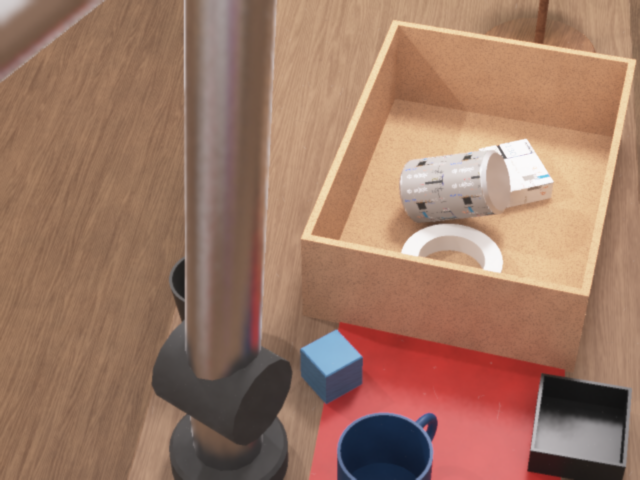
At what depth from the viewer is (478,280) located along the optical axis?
4.488 ft

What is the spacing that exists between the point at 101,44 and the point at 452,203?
63.62 inches

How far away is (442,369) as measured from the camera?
4.677 ft

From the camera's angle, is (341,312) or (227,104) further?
(341,312)

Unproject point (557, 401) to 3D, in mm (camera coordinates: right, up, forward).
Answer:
(246, -167, 1390)

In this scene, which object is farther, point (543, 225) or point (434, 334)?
point (543, 225)

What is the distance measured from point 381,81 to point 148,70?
1342 mm

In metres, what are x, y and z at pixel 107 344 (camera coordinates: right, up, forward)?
(-0.370, -0.182, 2.338)

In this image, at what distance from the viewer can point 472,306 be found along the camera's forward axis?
1397 millimetres

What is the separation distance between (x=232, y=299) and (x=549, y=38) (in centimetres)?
84.2

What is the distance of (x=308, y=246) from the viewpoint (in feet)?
4.608

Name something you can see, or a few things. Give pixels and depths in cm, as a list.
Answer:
- can (455, 186): 150.4 cm
- block (331, 366): 136.9 cm

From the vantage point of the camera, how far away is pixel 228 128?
102.9 centimetres

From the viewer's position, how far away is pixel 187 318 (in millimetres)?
1183

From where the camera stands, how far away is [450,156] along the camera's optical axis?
1.531 meters

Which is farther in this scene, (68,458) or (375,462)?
(68,458)

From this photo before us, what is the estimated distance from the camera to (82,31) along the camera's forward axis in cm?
298.4

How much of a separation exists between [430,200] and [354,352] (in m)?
0.232
